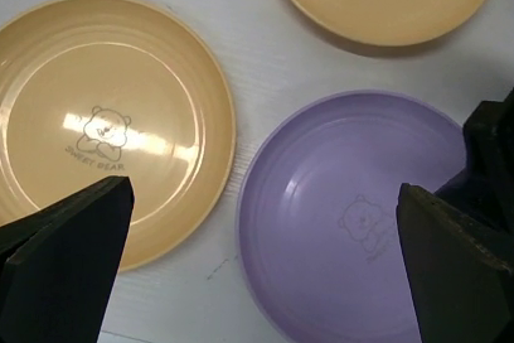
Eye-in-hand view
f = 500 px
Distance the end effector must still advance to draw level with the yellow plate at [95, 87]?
Close to 17.9 centimeters.
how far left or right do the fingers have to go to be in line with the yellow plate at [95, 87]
13.4 centimeters to the left, approximately.
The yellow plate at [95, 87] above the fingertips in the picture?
Yes.
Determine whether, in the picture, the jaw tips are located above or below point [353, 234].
The jaw tips appear above point [353, 234] in the picture.
